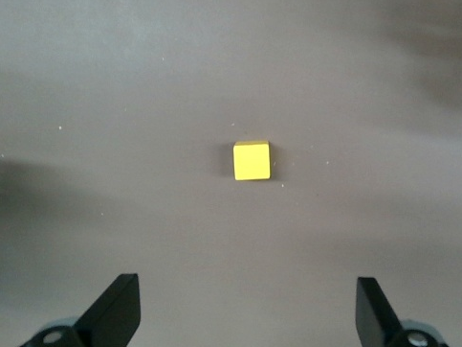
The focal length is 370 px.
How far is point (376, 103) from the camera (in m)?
0.556
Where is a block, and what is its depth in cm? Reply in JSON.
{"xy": [253, 160], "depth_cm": 52.0}
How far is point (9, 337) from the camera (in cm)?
61.4
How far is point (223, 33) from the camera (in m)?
0.540
